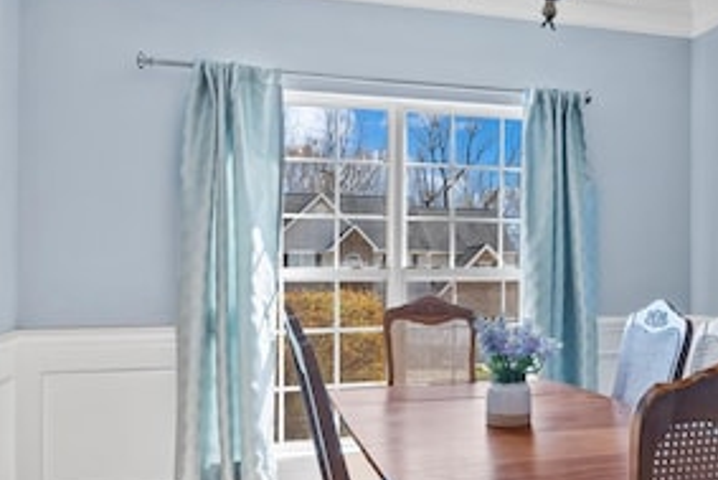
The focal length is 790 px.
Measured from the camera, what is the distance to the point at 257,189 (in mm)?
3887

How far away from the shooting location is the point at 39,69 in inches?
154

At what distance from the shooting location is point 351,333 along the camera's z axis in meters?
4.17

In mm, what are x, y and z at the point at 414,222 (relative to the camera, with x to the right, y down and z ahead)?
(315, -88, 4256)

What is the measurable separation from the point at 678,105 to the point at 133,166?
2925 mm

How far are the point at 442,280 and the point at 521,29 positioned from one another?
55.6 inches

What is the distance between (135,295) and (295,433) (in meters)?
1.02

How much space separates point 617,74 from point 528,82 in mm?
544

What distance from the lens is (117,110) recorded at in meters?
3.94

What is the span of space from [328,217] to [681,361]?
7.61 ft

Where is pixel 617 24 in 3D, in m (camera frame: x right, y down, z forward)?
(1.45, -1.20, 4.34)

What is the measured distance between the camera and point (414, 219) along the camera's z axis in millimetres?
4258

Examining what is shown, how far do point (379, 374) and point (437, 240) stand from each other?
78 cm

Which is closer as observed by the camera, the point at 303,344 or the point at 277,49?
the point at 303,344

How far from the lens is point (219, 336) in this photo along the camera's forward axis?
377cm

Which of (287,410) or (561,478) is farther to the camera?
(287,410)

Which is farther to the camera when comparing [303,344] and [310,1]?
[310,1]

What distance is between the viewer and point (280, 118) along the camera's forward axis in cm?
397

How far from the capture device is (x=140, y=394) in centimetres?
386

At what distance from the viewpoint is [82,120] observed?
3.92 metres

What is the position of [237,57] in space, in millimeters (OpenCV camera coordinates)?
(-542, -854, 4037)
